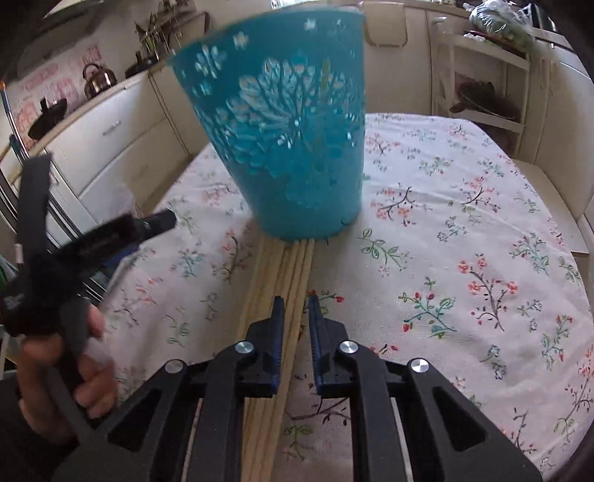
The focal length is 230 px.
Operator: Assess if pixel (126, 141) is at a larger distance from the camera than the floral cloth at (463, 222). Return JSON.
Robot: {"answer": true}
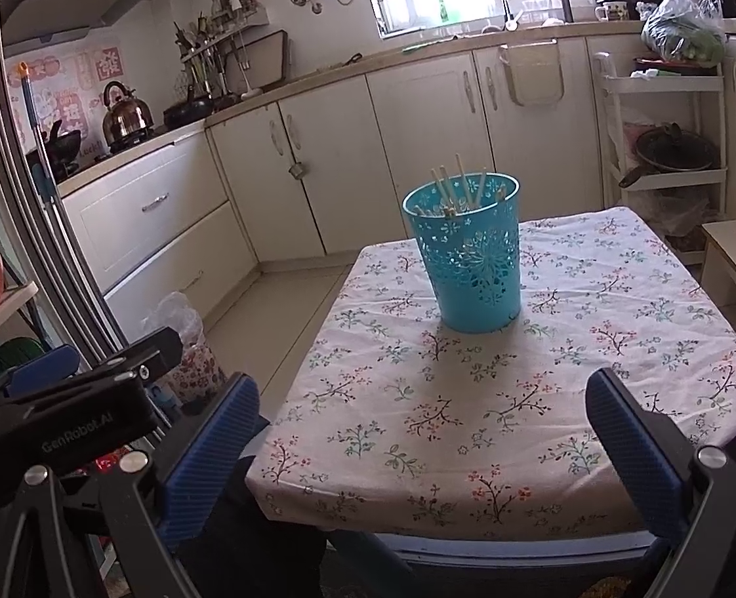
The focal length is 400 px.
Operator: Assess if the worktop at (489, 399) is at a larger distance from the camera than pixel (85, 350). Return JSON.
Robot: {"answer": false}
